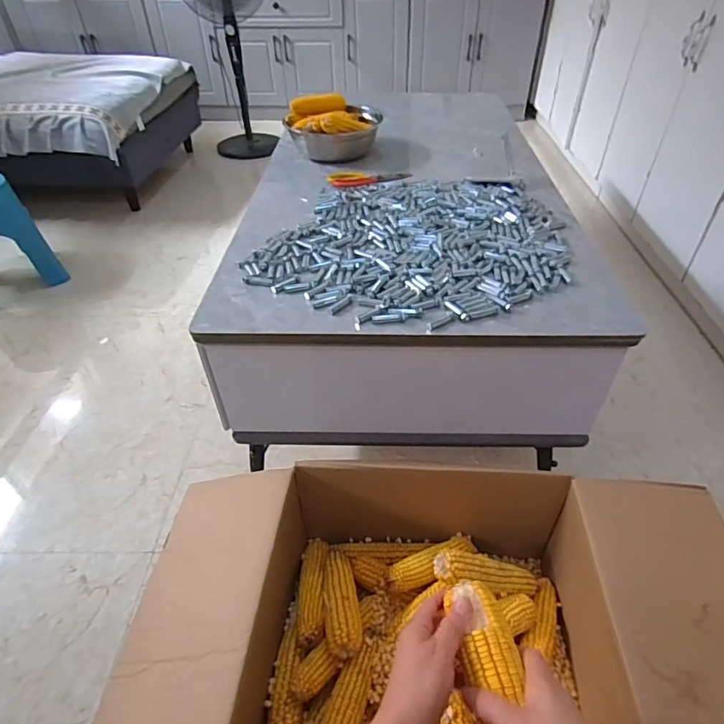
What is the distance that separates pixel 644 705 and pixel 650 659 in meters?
0.051

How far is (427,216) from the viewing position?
1013 millimetres

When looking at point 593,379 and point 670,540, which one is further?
point 593,379

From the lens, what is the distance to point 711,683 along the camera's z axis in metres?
0.531

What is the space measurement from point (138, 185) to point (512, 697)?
235.5 cm

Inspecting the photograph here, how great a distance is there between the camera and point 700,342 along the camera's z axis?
4.672 ft

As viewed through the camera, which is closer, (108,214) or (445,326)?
(445,326)

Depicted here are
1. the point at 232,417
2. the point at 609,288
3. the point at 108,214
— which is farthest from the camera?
the point at 108,214

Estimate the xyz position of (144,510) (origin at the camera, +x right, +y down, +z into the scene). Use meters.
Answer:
(-0.470, 0.321, 1.061)

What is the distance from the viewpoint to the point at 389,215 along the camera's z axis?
3.351 ft

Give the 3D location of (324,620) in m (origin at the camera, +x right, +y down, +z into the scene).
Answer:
(-0.056, 0.394, 0.736)

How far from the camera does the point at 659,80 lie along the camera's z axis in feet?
5.356

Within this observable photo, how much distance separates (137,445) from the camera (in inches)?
47.57

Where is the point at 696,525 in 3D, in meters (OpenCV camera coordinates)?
(0.475, 0.231, 0.667)

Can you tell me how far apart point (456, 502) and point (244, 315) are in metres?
0.554

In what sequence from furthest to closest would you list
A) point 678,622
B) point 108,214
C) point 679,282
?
point 108,214, point 679,282, point 678,622

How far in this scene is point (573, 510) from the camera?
0.727 m

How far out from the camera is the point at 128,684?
23.64 inches

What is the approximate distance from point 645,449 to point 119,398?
1.358 m

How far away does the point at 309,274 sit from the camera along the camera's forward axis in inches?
33.68

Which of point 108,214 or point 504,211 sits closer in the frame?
point 504,211

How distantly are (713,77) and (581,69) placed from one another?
1017 mm

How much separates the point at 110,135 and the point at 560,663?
2134 mm
